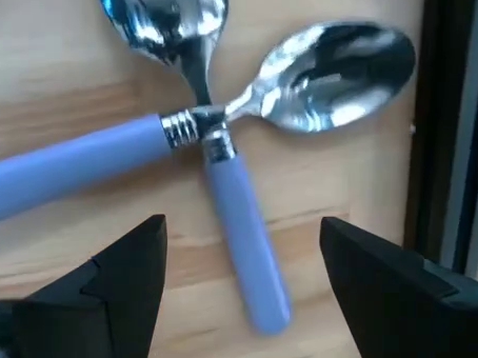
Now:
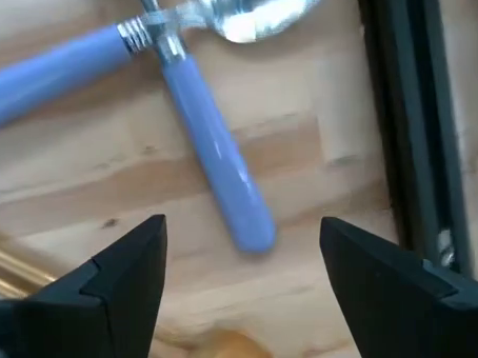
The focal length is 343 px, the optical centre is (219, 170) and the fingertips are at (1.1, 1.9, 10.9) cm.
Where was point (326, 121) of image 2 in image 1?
[358, 214]
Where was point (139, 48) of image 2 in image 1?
[182, 141]
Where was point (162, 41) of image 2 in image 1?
[209, 134]
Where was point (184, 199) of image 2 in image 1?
[206, 283]
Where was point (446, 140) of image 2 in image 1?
[476, 233]
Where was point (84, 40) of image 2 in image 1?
[120, 130]
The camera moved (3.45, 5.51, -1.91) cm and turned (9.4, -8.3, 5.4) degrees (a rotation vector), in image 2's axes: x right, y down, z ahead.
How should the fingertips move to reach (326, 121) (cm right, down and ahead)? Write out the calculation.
Same point in image 1: (358, 214)
Lens distortion: small
Corrected for the turn = (358, 214) rotated by (-9.4, 8.3, -5.4) degrees = (433, 261)
Disparity in y = 261 - 121 = 140 px
Pixels from centre = 261 - 170 = 91 px
Depth = (focal length * move down - pixels from centre * move ahead) / disparity = (343 * 5.51 - 91 * (-1.91)) / 140 = (1889.93 - (-173.81)) / 140 = 2063.74 / 140 = 14.7 cm
Right of the camera = (x - centre x) * depth / focal length = (326 - 219) * 14.7 / 343 = 4.6 cm
Down from the camera = (y - centre y) * depth / focal length = (121 - 170) * 14.7 / 343 = -2.1 cm
From the fingertips = (right, down, depth) - fingertips = (4.6, -2.1, 14.7) - (1.1, 1.9, 10.9) = (3.5, -4.0, 3.8) cm
Between the fingers? no
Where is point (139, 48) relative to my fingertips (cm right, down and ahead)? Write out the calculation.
Same point in image 1: (182, 141)
Lens distortion: small
Corrected for the turn = (182, 141) rotated by (-9.4, 8.3, -5.4) degrees = (232, 199)
Disparity in y = 199 - 48 = 151 px
Pixels from centre = 199 - 170 = 29 px
Depth = (focal length * move down - pixels from centre * move ahead) / disparity = (343 * 5.51 - 29 * (-1.91)) / 151 = (1889.93 - (-55.39)) / 151 = 1945.32 / 151 = 12.9 cm
Right of the camera = (x - centre x) * depth / focal length = (139 - 219) * 12.9 / 343 = -3.0 cm
Down from the camera = (y - centre y) * depth / focal length = (48 - 170) * 12.9 / 343 = -4.6 cm
From the fingertips = (right, down, depth) - fingertips = (-3.0, -4.6, 12.9) - (1.1, 1.9, 10.9) = (-4.1, -6.5, 2.0) cm
Between the fingers? no
